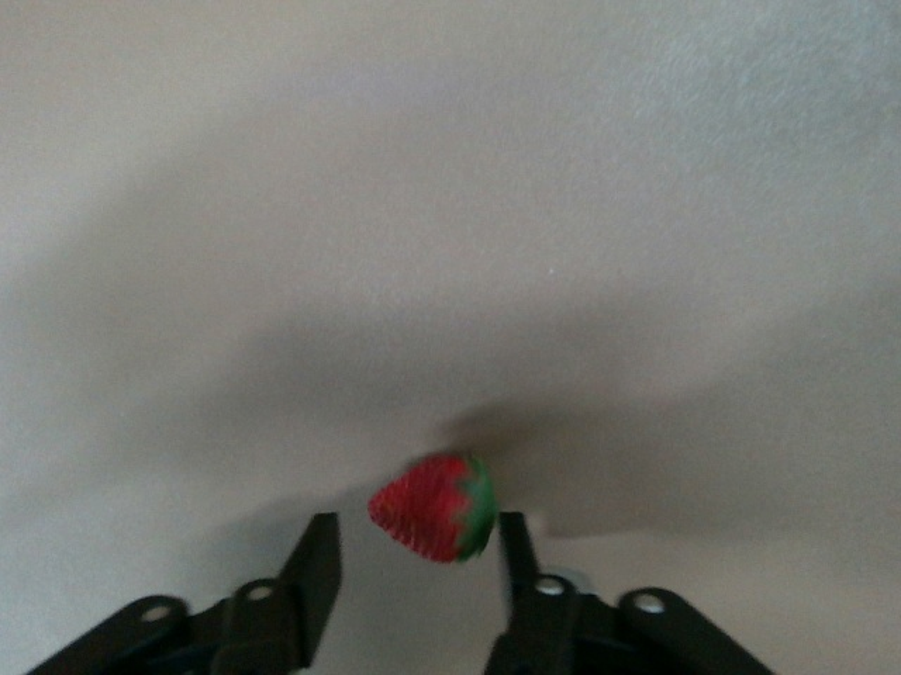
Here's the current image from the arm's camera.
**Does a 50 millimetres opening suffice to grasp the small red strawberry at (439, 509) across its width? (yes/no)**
yes

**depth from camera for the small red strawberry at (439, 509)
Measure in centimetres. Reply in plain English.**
The depth of the small red strawberry at (439, 509) is 14.7 centimetres.

